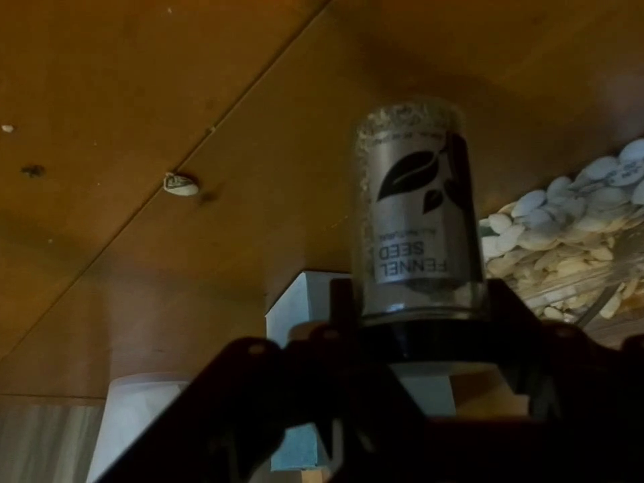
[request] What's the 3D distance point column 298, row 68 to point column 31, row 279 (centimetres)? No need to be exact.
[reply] 27 cm.
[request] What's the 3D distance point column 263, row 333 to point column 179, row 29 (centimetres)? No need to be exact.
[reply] 38 cm.
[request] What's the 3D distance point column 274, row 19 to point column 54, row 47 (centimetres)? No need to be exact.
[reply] 7 cm.
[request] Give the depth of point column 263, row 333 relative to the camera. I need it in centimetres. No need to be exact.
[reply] 51 cm.
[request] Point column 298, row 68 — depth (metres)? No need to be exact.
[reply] 0.18 m.
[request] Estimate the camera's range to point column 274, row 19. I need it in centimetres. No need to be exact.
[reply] 16 cm.
